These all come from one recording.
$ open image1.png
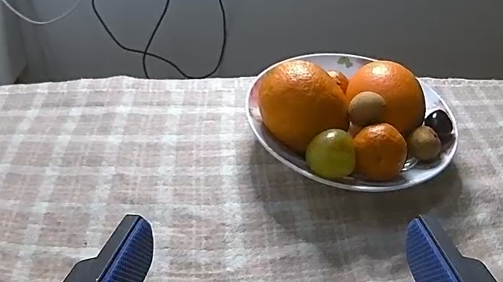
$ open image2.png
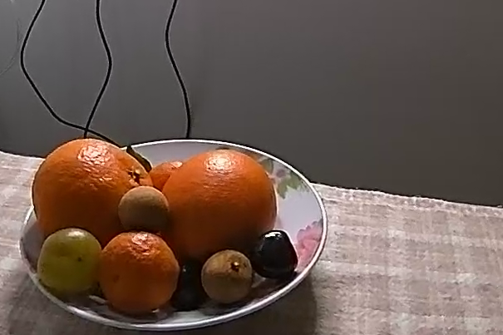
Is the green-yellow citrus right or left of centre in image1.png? right
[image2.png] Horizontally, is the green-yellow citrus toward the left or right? left
